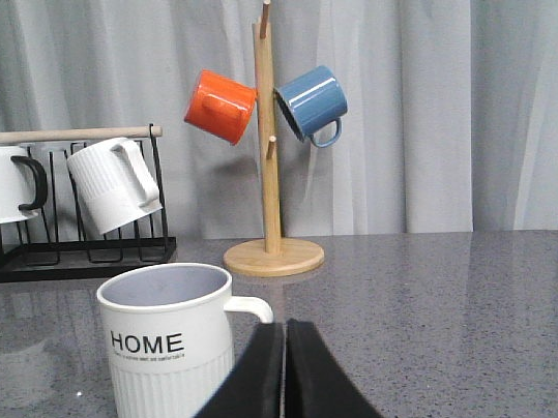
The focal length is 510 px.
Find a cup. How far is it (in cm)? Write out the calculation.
Pixel: (167, 351)
Opposite edges: (113, 393), (216, 266)
Size in pixels = √((216 − 113)² + (393 − 266)²) = 164 px
True size ≈ 10.1 cm
Depth = focal length × true size / size in pixels = 510 × 10.1 / 164 = 31.4 cm
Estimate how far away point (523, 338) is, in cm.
44.1
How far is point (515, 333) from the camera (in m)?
0.453
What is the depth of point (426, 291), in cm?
55.5
